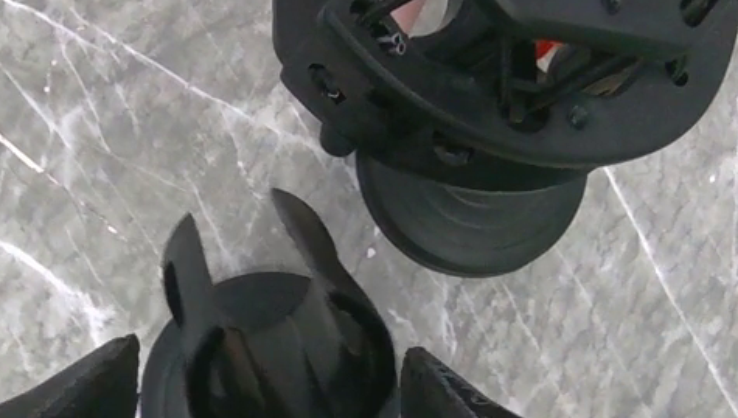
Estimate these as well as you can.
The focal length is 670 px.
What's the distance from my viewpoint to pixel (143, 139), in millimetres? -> 307 millimetres
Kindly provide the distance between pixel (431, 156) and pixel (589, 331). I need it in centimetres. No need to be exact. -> 23 centimetres
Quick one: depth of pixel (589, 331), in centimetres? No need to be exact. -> 33 centimetres
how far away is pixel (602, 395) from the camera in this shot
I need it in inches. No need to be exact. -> 13 inches
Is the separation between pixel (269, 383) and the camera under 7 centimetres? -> no
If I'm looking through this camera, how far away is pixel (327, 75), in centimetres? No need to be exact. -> 13 centimetres
